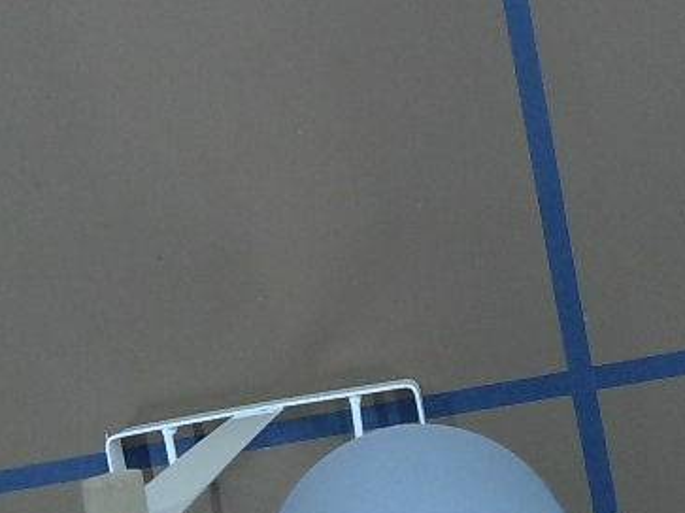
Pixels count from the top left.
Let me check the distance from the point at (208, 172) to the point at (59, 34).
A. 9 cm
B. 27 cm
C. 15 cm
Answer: A
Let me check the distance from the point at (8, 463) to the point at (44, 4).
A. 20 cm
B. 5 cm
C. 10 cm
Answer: A
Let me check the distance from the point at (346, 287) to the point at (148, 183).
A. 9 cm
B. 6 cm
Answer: A
